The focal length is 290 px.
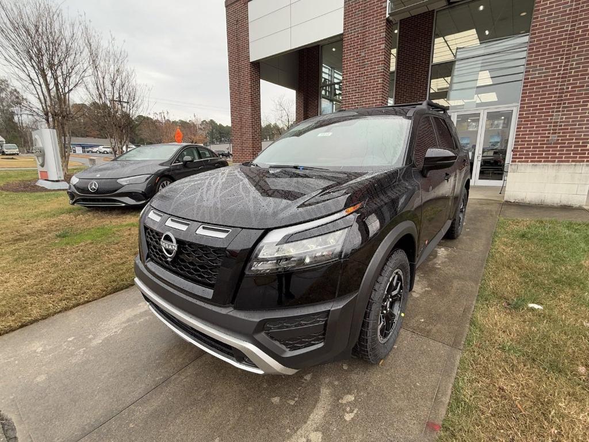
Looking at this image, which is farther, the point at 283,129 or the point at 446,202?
the point at 283,129

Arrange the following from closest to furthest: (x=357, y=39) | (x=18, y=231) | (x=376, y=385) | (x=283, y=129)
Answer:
1. (x=376, y=385)
2. (x=18, y=231)
3. (x=357, y=39)
4. (x=283, y=129)

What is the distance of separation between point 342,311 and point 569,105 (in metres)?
7.38

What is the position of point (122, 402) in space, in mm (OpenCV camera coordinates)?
(-1037, 1096, 1765)

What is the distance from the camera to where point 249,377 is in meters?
1.95

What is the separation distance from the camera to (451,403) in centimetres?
169

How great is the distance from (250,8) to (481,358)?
12417 millimetres

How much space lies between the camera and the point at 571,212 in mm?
5691

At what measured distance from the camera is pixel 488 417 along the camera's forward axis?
158 centimetres

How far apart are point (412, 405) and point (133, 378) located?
69.9 inches

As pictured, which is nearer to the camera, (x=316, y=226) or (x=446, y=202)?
(x=316, y=226)

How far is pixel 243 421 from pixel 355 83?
8.77m

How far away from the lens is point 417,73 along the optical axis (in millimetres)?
10250

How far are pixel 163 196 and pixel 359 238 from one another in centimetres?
138

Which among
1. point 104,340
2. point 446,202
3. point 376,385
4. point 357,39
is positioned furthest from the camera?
point 357,39

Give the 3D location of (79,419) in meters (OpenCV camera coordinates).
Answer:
(-1.23, 1.13, 1.67)

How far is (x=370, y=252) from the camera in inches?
62.9

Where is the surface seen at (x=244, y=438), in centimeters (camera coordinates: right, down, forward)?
(-26, 114, 153)

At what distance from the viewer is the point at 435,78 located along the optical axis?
33.0ft

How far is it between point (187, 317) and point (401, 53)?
39.0 feet

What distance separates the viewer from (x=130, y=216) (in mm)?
5789

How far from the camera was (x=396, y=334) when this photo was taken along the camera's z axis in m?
2.16

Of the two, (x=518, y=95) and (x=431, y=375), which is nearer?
(x=431, y=375)
